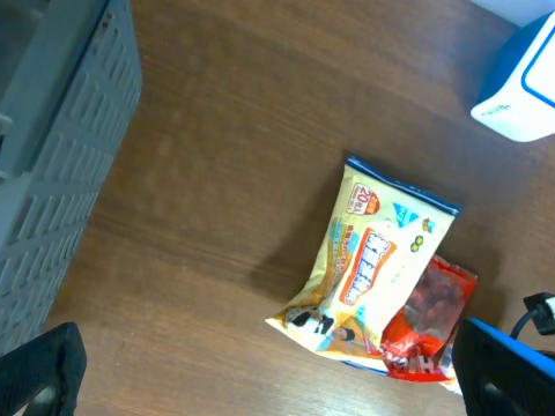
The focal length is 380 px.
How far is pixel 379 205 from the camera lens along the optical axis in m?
0.417

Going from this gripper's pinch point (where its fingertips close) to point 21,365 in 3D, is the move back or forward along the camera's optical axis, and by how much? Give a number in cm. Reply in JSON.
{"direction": "back", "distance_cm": 2.0}

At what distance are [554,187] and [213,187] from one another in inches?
17.44

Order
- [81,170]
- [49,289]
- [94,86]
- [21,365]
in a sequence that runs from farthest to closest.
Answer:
[49,289] > [81,170] > [94,86] > [21,365]

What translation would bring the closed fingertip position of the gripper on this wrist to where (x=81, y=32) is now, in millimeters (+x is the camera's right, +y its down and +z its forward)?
(-72, -100, 45)

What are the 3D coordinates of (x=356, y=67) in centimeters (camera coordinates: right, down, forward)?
(9.5, -16.8, 45.0)

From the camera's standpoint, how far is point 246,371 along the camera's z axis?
1.412 feet

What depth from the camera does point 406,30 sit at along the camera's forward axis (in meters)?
0.460

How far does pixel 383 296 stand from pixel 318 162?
0.553 feet

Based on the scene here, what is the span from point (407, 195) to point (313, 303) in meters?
0.160

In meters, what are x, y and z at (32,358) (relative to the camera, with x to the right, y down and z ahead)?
(-0.052, 0.032, 0.078)

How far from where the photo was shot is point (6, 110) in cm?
13.3

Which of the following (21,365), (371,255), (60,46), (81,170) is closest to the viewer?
(21,365)

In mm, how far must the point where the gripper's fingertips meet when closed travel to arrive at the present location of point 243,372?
371

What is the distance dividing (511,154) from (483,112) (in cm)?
7.3

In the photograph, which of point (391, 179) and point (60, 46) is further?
point (391, 179)

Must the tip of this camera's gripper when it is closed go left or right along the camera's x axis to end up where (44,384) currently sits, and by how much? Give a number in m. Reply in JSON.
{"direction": "left", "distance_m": 0.049}

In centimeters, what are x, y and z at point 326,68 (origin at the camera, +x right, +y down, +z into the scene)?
(5.8, -16.5, 44.4)

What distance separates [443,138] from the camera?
0.468m

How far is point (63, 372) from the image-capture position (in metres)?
0.088

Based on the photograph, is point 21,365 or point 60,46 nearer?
point 21,365

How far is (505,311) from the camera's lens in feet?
1.589

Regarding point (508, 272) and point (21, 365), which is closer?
point (21, 365)

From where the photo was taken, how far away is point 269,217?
1.425 feet

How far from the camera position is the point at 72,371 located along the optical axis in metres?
0.092

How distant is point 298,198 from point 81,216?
0.228 m

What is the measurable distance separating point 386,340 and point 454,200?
0.193 meters
